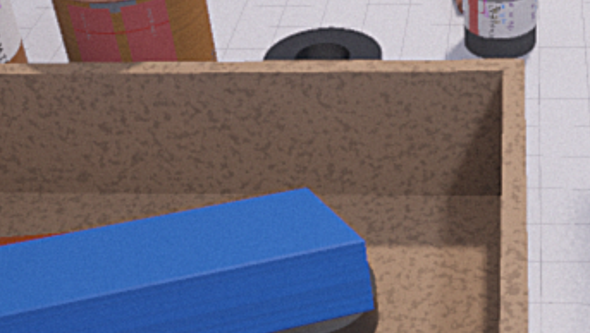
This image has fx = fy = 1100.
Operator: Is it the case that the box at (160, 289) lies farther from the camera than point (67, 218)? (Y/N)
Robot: N
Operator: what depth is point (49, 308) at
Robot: 13.4 in.
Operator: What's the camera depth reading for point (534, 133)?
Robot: I'd estimate 22.6 in.
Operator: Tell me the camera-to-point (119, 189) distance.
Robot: 22.3 in or so.
